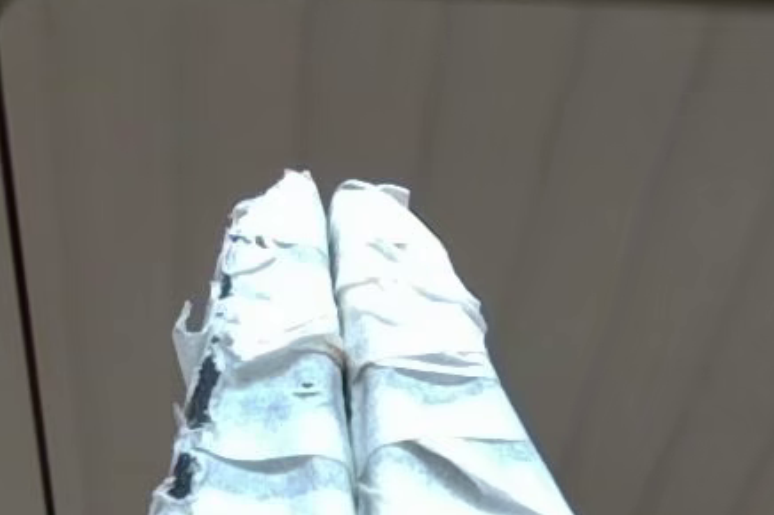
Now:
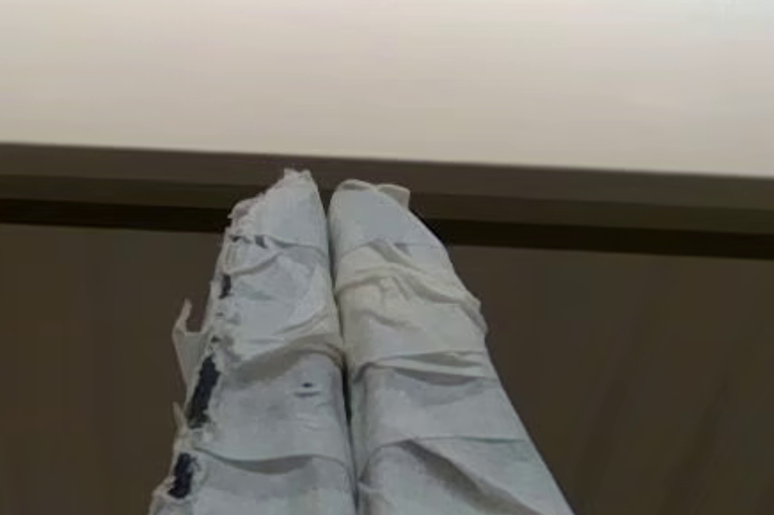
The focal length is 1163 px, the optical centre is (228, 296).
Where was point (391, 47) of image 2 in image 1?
out of view
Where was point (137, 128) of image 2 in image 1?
out of view
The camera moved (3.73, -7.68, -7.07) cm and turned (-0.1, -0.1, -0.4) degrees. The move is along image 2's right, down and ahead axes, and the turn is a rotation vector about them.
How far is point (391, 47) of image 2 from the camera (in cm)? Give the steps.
In image 1: out of view, so can't triangulate
Depth ≈ 48.9 cm
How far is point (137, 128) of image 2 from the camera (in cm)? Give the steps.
In image 1: out of view, so can't triangulate
Depth ≈ 43.6 cm
